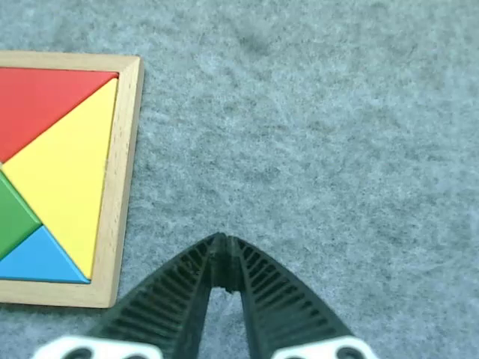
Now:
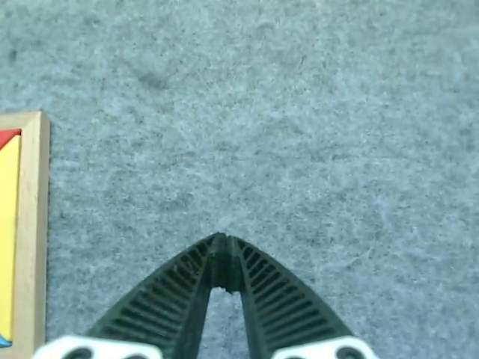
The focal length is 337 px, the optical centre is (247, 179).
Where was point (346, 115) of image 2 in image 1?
[449, 116]
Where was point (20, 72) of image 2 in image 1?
[120, 12]
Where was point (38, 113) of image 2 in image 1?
[137, 59]
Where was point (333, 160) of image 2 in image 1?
[428, 161]
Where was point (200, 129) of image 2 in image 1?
[296, 103]
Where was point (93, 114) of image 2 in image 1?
[188, 69]
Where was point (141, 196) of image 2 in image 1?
[227, 161]
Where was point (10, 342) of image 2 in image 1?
[90, 280]
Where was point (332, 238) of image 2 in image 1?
[415, 240]
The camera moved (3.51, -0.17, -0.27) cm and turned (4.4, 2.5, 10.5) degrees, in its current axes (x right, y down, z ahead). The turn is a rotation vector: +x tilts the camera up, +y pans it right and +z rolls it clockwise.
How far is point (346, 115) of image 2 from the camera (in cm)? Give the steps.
Match in image 1: (449, 116)
Lens distortion: small
With the camera's turn undone = (449, 116) rotated by (-4.4, -2.5, -10.5) degrees = (415, 111)
Disparity in x = 415 - 346 = 69 px
Pixels from centre = 415 - 247 = 168 px
Depth = (focal length · move right - pixels from centre · move ahead) / disparity = (337 · 3.51 - 168 · (-0.27)) / 69 = (1182.87 - (-45.36)) / 69 = 1228.23 / 69 = 17.8 cm
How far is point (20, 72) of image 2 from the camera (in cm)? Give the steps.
Match in image 1: (120, 12)
Lens distortion: small
With the camera's turn undone = (120, 12) rotated by (-4.4, -2.5, -10.5) degrees = (81, 67)
Disparity in x = 81 - 20 = 61 px
Pixels from centre = 81 - 247 = -166 px
Depth = (focal length · move right - pixels from centre · move ahead) / disparity = (337 · 3.51 - (-166) · (-0.27)) / 61 = (1182.87 - 44.82) / 61 = 1138.05 / 61 = 18.7 cm
